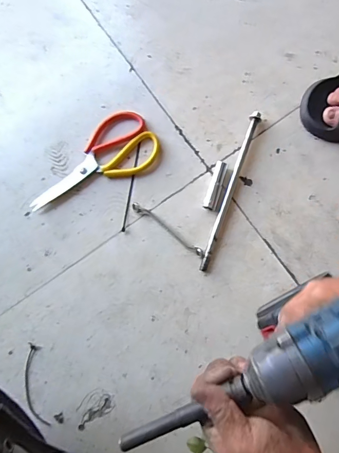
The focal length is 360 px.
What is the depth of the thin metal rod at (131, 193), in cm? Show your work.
Edges: (139, 144), (122, 232)
Real size across the view ≈ 14.9 cm
Size in the image = √((139 − 122)² + (232 − 144)²) = 90 px
Distance from the camera = focal length × real size / size in the image = 360 × 14.9 / 90 = 59.6 cm
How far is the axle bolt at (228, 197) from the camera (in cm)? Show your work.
Edges: (257, 110), (199, 269)
Real size across the view ≈ 27.4 cm
Size in the image = √((257 − 199)² + (269 − 110)²) = 169 px
Distance from the camera = focal length × real size / size in the image = 360 × 27.4 / 169 = 58.4 cm
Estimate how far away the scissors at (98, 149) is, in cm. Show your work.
Edges: (31, 203), (157, 156)
Real size across the view ≈ 22.6 cm
Size in the image = √((157 − 31)² + (203 − 156)²) = 134 px
Distance from the camera = focal length × real size / size in the image = 360 × 22.6 / 134 = 60.7 cm
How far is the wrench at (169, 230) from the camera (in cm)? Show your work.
Edges: (132, 204), (203, 254)
Real size across the view ≈ 14.1 cm
Size in the image = √((203 − 132)² + (254 − 204)²) = 87 px
Distance from the camera = focal length × real size / size in the image = 360 × 14.1 / 87 = 58.3 cm
